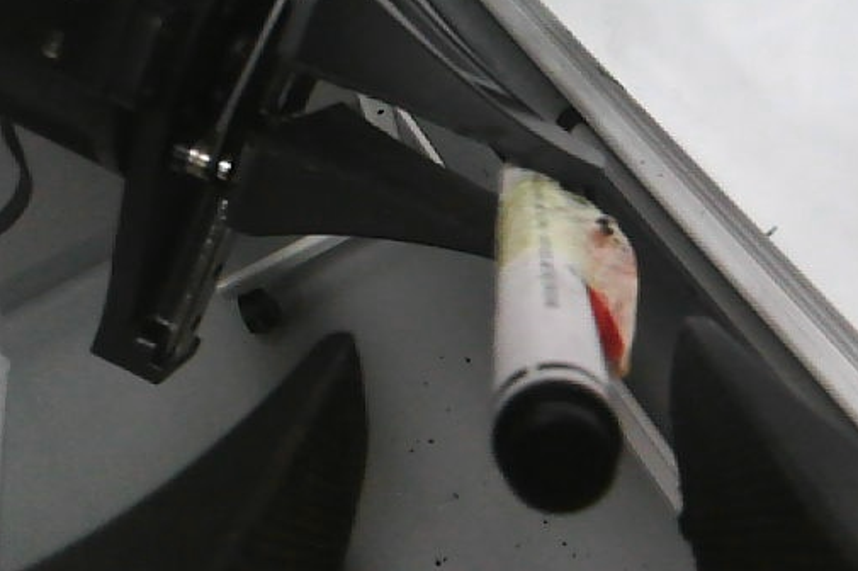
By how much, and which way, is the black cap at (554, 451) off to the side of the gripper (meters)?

0.003m right

